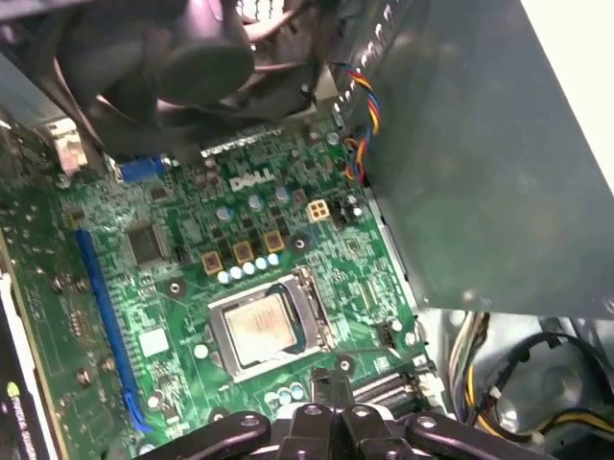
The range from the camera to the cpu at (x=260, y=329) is 8.3 in.
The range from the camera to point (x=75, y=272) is 7.2 in.
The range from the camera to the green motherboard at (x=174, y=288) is 8.4 in.
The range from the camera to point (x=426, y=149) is 6.8 in.
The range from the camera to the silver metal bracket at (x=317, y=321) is 8.6 in.
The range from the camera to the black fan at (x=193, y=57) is 4.7 in.
